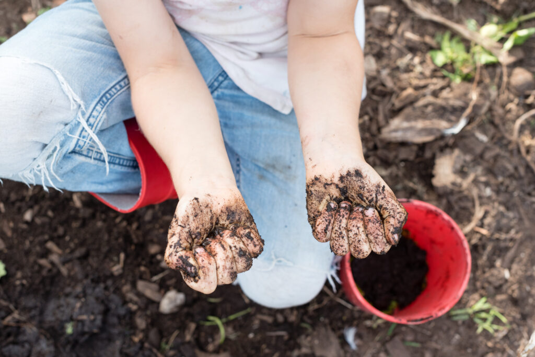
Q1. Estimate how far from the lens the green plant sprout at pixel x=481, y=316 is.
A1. Approximately 21 inches.

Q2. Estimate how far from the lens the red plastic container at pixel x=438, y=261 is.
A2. Approximately 21 inches.

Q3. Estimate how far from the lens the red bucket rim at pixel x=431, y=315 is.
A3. Approximately 18 inches.

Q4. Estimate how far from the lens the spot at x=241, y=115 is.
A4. Approximately 18 inches.

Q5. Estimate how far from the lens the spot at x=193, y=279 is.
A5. Approximately 13 inches.

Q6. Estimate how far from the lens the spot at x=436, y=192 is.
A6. Approximately 23 inches.

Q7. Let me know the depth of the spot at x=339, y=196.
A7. About 14 inches from the camera.

